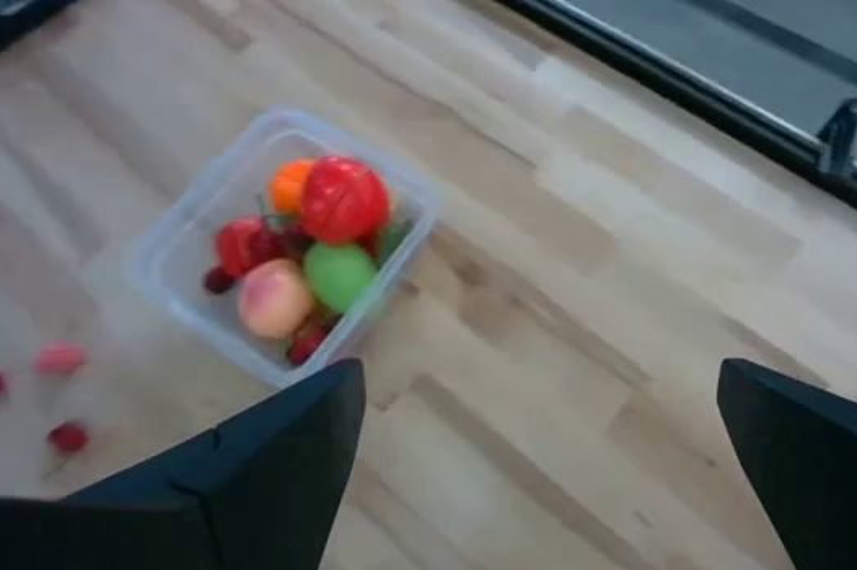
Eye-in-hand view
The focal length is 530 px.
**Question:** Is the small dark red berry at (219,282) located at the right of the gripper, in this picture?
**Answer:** nope

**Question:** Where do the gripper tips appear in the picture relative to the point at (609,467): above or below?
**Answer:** above

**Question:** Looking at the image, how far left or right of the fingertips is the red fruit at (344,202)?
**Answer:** left 0.121 m

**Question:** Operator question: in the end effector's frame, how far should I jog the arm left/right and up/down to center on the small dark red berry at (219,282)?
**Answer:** left 0.235 m, then down 0.081 m

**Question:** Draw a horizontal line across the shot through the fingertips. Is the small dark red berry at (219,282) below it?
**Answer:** nope

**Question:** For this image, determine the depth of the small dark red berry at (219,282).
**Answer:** 0.408 m

